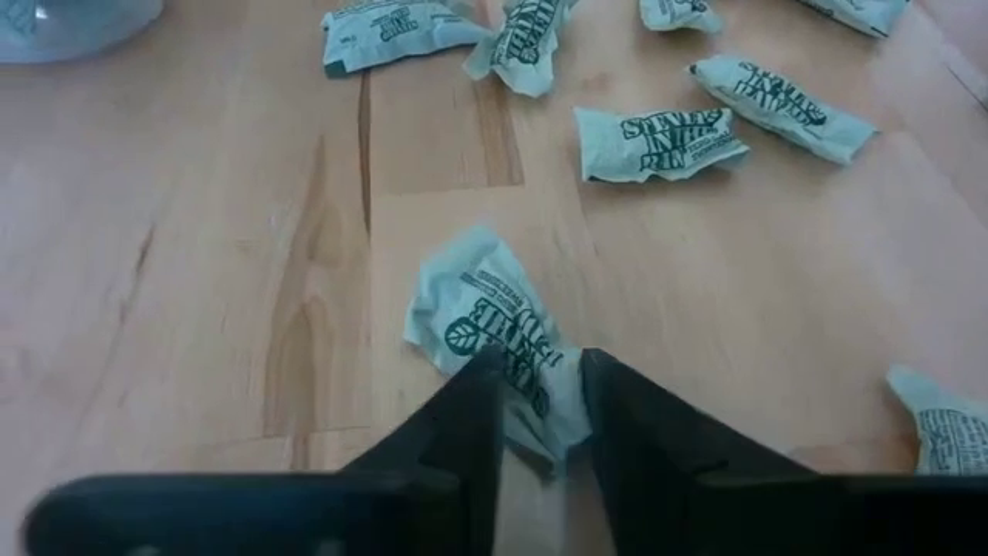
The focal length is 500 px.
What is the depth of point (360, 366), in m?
0.111
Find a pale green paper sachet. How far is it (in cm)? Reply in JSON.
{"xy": [474, 308], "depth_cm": 11.0}
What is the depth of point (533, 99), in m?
0.160
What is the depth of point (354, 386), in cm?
10.9
